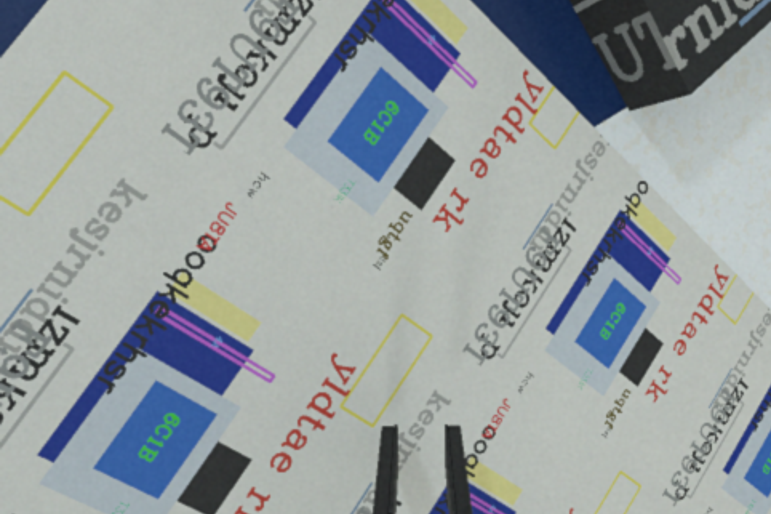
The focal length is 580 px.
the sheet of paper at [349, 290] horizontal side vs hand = left
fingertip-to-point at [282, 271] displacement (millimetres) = 35 to the left, then 44 up, then 6 forward
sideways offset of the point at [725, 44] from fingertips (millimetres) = 81 to the right
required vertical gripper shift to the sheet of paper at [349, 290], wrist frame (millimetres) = 38 up
